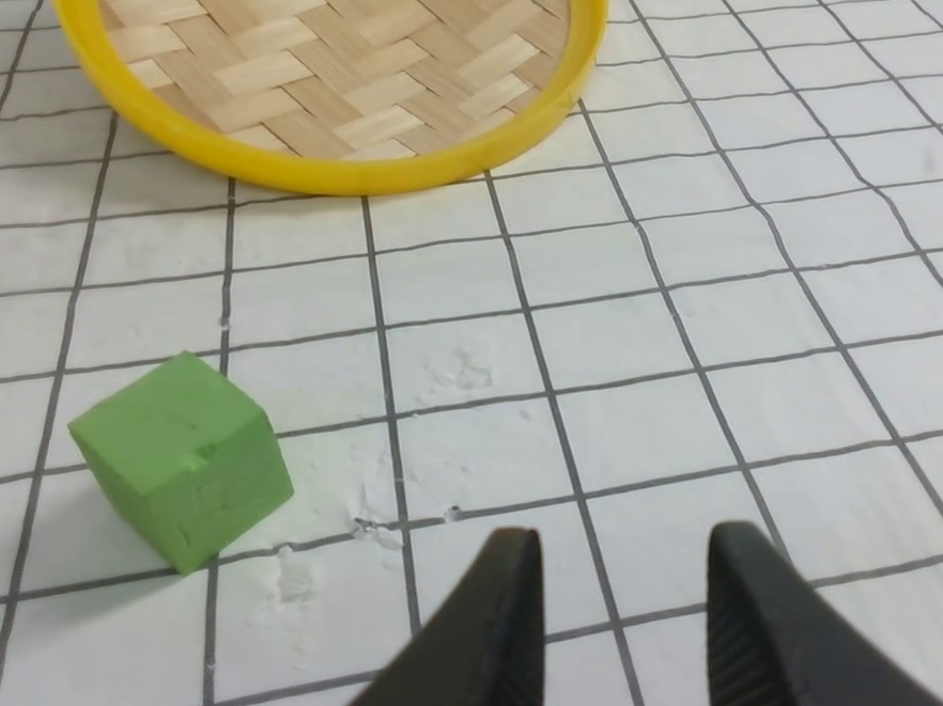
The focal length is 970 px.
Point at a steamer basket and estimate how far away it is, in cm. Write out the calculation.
Pixel: (336, 68)
Opposite edges: (83, 69), (589, 69)
Size in the image = 589 - 83 = 506 px
Real size ≈ 19.1 cm
Distance = focal length * real size / size in the image = 970 * 19.1 / 506 = 36.6 cm
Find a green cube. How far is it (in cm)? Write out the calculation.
Pixel: (174, 439)
Opposite edges: (135, 382), (241, 534)
Size in the image = sqrt((241 - 135)^2 + (534 - 382)^2) = 185 px
Real size ≈ 4.7 cm
Distance = focal length * real size / size in the image = 970 * 4.7 / 185 = 24.6 cm
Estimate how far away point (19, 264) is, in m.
0.33
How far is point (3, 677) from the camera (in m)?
0.23
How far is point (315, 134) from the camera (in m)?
0.38
